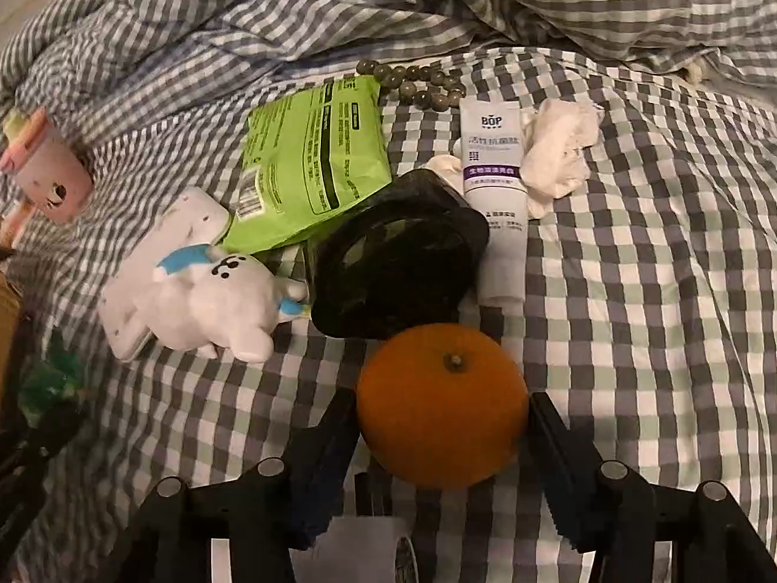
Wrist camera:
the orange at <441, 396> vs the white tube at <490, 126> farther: the white tube
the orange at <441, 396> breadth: 5.1 centimeters
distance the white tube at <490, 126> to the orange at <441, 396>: 13.9 centimeters
